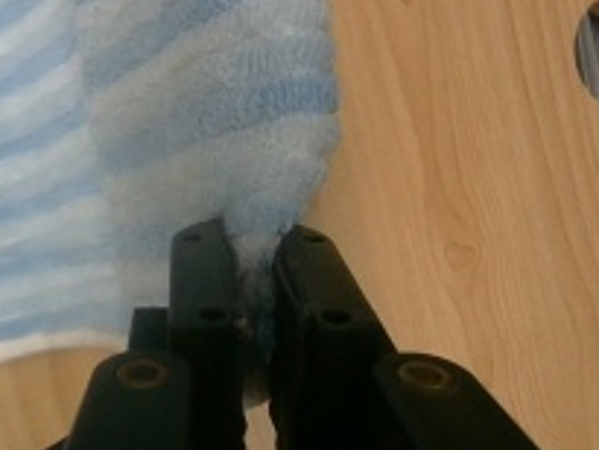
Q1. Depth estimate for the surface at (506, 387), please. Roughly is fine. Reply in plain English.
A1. Along the camera's viewing axis, the surface at (506, 387) is 0.29 m out.

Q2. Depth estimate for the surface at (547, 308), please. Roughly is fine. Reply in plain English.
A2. Along the camera's viewing axis, the surface at (547, 308) is 0.30 m out.

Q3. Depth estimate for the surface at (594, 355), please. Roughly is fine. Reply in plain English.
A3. Along the camera's viewing axis, the surface at (594, 355) is 0.32 m out.

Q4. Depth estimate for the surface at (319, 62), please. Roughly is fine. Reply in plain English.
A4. Along the camera's viewing axis, the surface at (319, 62) is 0.12 m out.

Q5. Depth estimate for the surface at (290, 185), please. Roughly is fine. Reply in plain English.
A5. Along the camera's viewing axis, the surface at (290, 185) is 0.11 m out.

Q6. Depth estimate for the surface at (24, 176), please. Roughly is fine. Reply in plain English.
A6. Along the camera's viewing axis, the surface at (24, 176) is 0.20 m out.

